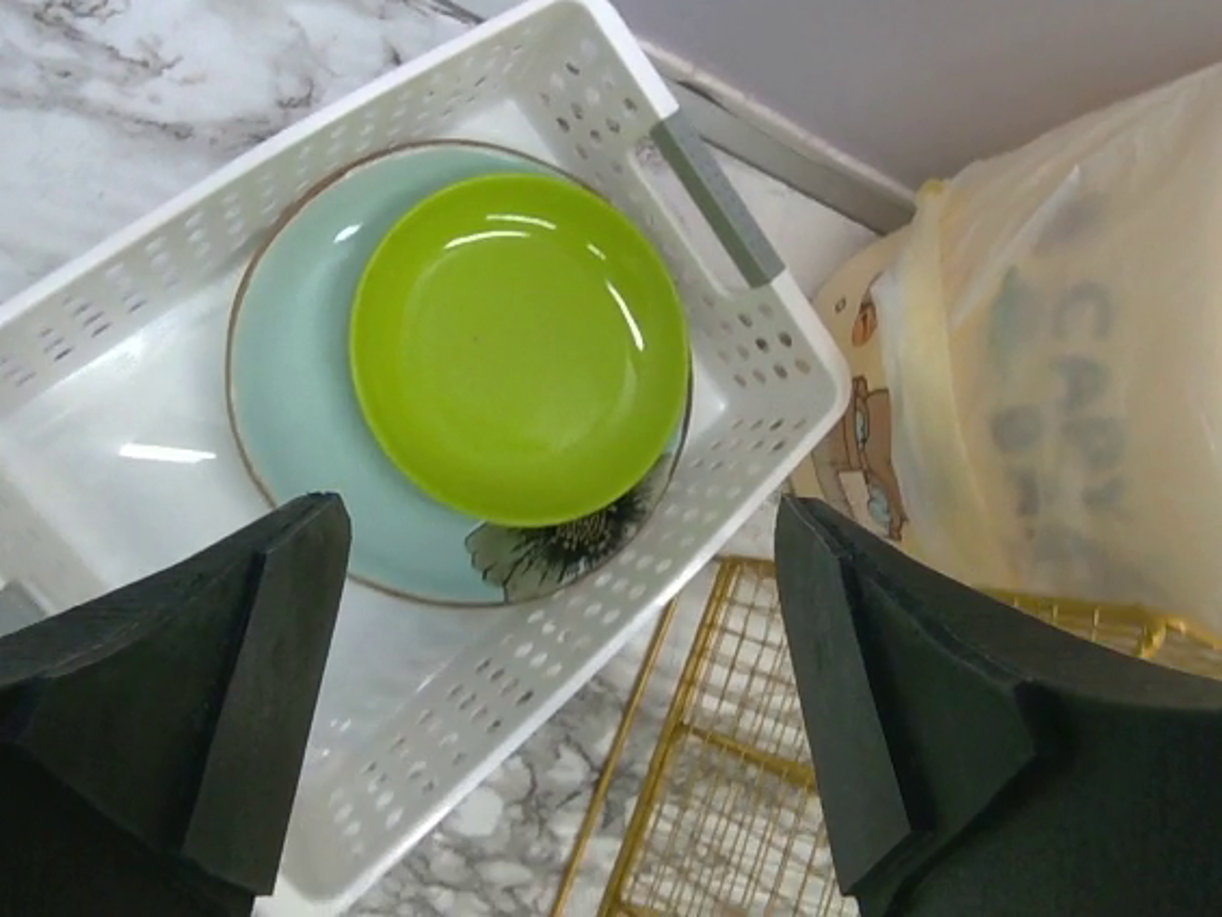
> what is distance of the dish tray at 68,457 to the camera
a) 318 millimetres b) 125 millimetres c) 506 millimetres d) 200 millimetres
a
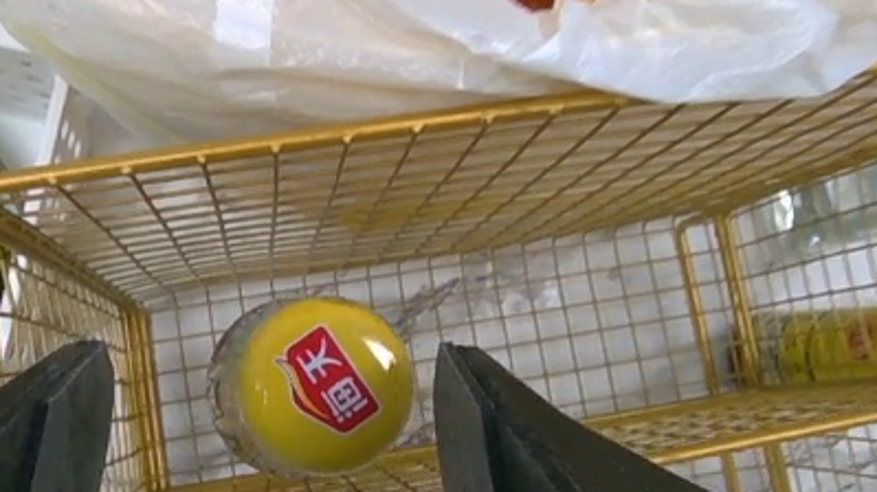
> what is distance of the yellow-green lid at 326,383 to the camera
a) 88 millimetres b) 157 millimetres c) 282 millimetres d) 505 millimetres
b
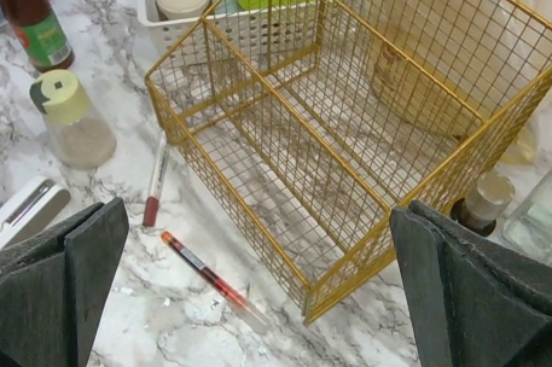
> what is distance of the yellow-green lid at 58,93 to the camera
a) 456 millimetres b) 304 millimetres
a
